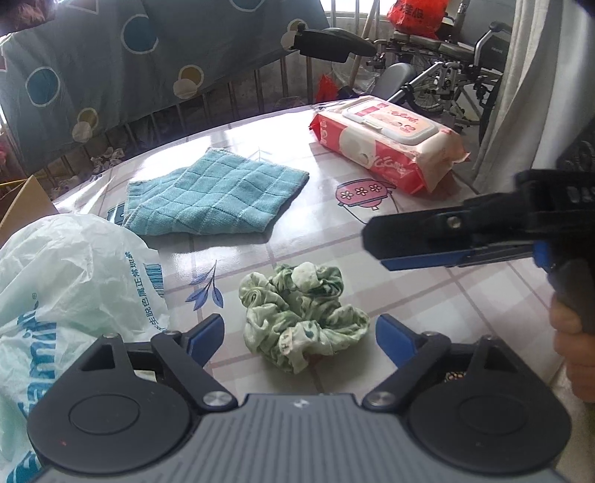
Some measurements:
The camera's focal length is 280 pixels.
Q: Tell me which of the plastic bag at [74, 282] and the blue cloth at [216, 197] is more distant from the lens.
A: The blue cloth is farther.
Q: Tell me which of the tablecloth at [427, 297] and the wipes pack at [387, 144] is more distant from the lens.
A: The wipes pack is farther.
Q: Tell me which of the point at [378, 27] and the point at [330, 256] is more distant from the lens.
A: The point at [378, 27] is farther.
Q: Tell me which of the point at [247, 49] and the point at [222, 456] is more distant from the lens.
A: The point at [247, 49] is farther.
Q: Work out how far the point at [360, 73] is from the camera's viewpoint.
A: I'd say 1.209 m.
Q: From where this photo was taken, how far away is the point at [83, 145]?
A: Maybe 1.067 m.
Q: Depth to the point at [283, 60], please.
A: 1.189 m from the camera.
